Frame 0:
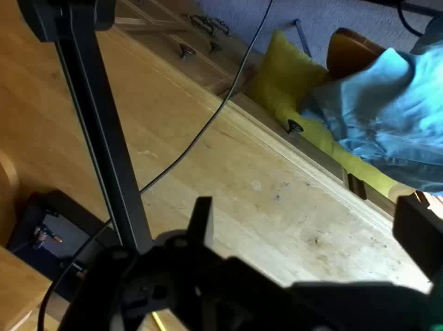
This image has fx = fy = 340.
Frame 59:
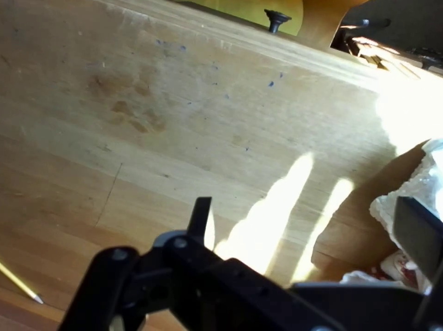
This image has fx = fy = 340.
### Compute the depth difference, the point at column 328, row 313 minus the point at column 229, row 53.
-21.8 cm

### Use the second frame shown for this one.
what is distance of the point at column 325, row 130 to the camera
30.5 cm

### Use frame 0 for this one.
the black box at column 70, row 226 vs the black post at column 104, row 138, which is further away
the black box

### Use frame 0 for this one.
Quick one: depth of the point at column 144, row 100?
51.1 cm

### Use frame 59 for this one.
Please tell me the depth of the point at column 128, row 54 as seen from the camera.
32.9 cm

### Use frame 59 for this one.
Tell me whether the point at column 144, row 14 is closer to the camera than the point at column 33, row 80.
yep

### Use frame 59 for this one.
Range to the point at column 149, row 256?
11.9 cm

